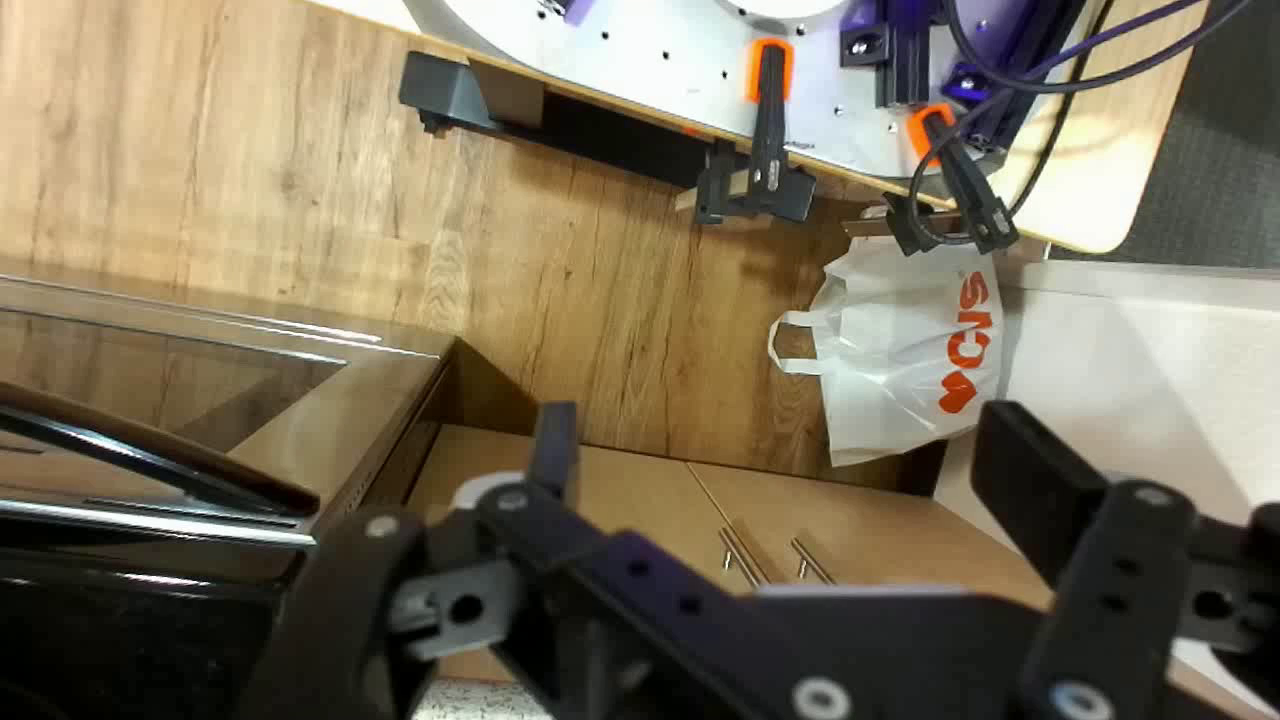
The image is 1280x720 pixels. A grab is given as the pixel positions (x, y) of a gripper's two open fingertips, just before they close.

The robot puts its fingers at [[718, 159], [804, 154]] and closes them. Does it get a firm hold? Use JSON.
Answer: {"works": true}

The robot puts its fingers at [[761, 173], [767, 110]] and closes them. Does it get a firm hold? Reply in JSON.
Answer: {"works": false, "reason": "too_narrow"}

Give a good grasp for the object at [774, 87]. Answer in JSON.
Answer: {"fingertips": [[733, 115], [796, 122]]}

